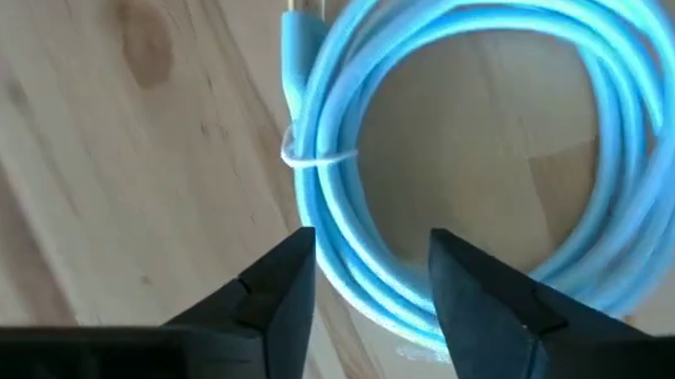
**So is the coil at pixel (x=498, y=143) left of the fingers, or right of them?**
right

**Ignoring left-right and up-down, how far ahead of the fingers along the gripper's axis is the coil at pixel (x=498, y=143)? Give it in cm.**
5.2

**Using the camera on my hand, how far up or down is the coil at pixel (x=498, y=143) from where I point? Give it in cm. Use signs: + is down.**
-1.8

